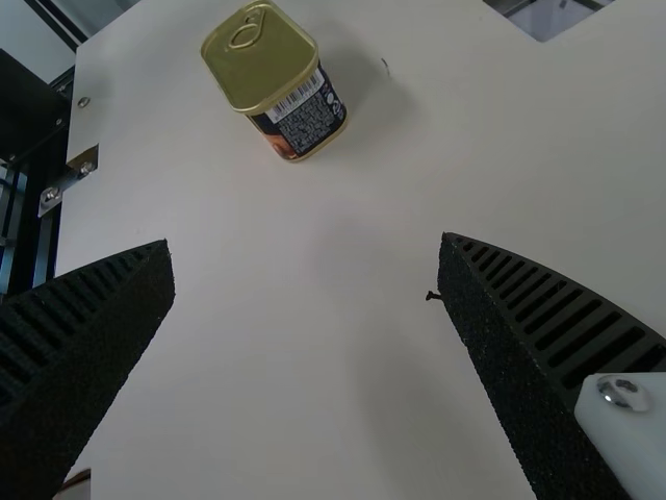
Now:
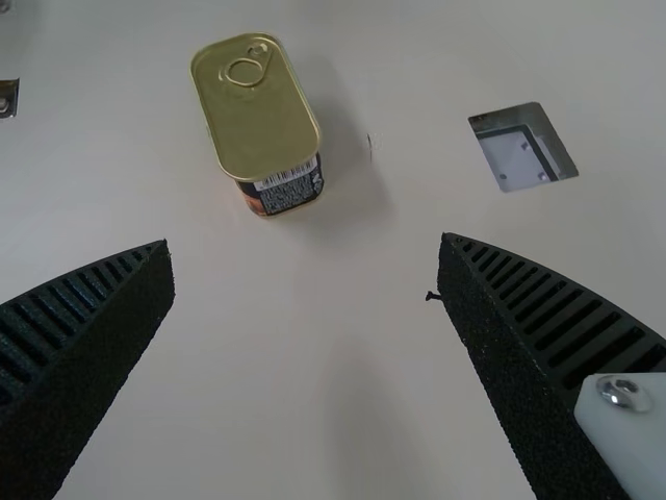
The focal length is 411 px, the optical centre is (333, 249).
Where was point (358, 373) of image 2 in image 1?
[419, 267]
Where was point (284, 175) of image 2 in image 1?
[293, 97]
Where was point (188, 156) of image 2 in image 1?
[225, 142]
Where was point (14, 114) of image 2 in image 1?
[96, 168]
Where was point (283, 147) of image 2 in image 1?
[285, 71]
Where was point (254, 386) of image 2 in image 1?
[311, 313]
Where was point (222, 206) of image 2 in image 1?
[258, 168]
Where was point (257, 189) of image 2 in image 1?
[273, 120]
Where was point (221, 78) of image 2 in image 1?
[226, 50]
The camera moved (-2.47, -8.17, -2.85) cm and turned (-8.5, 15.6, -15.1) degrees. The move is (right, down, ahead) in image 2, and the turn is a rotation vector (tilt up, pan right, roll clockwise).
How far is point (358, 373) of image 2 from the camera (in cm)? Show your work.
Match in image 1: (419, 267)
Lens distortion: small
With the camera's turn undone = (419, 267) rotated by (8.5, -15.6, 15.1) degrees = (307, 213)
Disparity in y = 213 - 373 = -160 px
Pixels from centre = 213 - 249 = -36 px
Depth = (focal length · move down - pixels from centre · move ahead) / disparity = (411 · (-8.17) - (-36) · (-2.85)) / (-160) = (-3357.87 - 102.6) / (-160) = -3460.47 / (-160) = 21.6 cm
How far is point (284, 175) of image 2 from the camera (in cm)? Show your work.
Match in image 1: (293, 97)
Lens distortion: small
With the camera's turn undone = (293, 97) rotated by (8.5, -15.6, 15.1) degrees = (224, -9)
Disparity in y = -9 - 175 = -184 px
Pixels from centre = -9 - 249 = -258 px
Depth = (focal length · move down - pixels from centre · move ahead) / disparity = (411 · (-8.17) - (-258) · (-2.85)) / (-184) = (-3357.87 - 735.3) / (-184) = -4093.17 / (-184) = 22.2 cm
